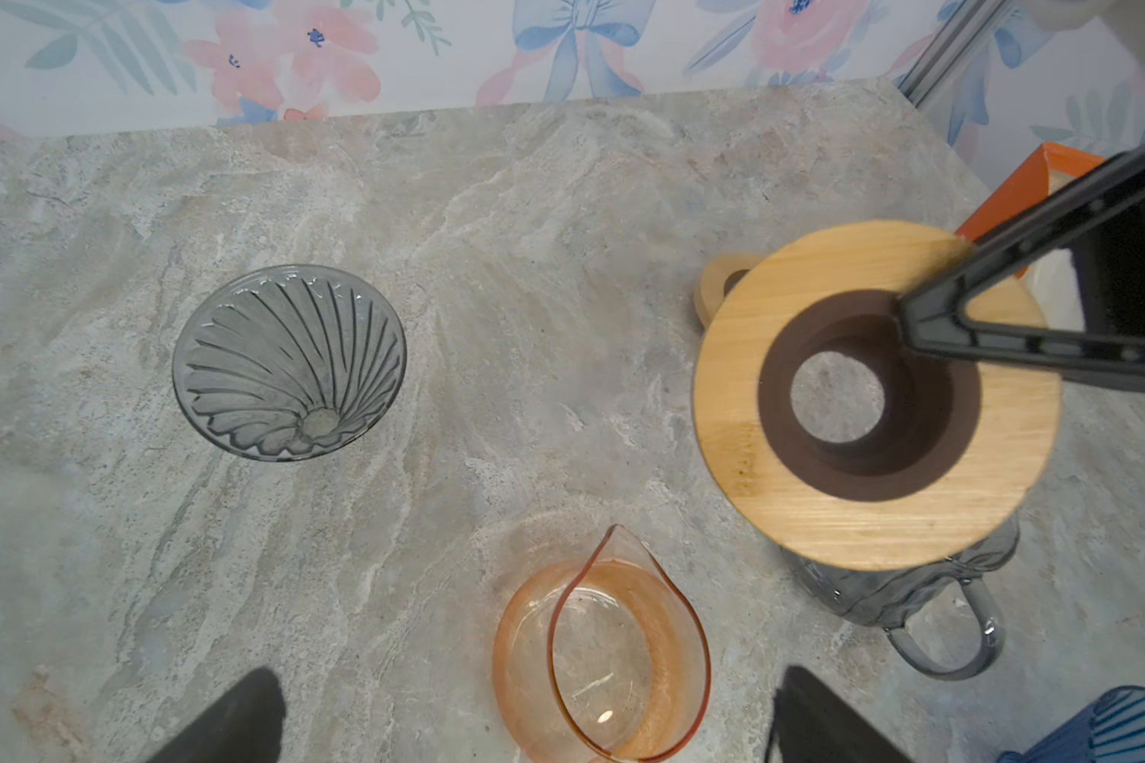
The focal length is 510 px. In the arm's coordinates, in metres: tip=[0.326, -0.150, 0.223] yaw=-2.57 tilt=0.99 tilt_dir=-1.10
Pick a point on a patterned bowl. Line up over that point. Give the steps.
Patterned bowl: at (310, 401)
Spot straight below the gripper: (465, 708)
Offset right in the image ≈ -0.107 m
Offset up in the image ≈ 0.158 m
Image right, in the arm's axes = (cos(yaw), sin(yaw)) = (cos(-2.57), sin(-2.57)) = (-0.841, -0.541)
Image up, in the arm's axes = (-sin(yaw), cos(yaw)) = (0.541, -0.841)
Move = offset right * image right + offset up * image up = -0.107 * (-0.841, -0.541) + 0.158 * (0.541, -0.841) = (0.175, -0.075) m
Target = tip + move = (0.326, -0.150) + (0.175, -0.075) = (0.501, -0.225) m
Length of the move = sqrt(0.175^2 + (-0.075)^2) = 0.190 m
Already lined up (within 0.02 m)? 0.190 >= 0.02, so no
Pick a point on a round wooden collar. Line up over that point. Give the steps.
Round wooden collar: at (928, 483)
Spot straight below the gripper: (465, 708)
Offset right in the image ≈ 0.124 m
Offset up in the image ≈ 0.052 m
Image right, in the arm's axes = (cos(yaw), sin(yaw)) = (cos(-2.57), sin(-2.57)) = (-0.841, -0.541)
Image up, in the arm's axes = (-sin(yaw), cos(yaw)) = (0.541, -0.841)
Move = offset right * image right + offset up * image up = 0.124 * (-0.841, -0.541) + 0.052 * (0.541, -0.841) = (-0.076, -0.111) m
Target = tip + move = (0.326, -0.150) + (-0.076, -0.111) = (0.250, -0.261) m
Length of the move = sqrt((-0.076)^2 + (-0.111)^2) = 0.135 m
Already lined up (within 0.02 m)? 0.135 >= 0.02, so no
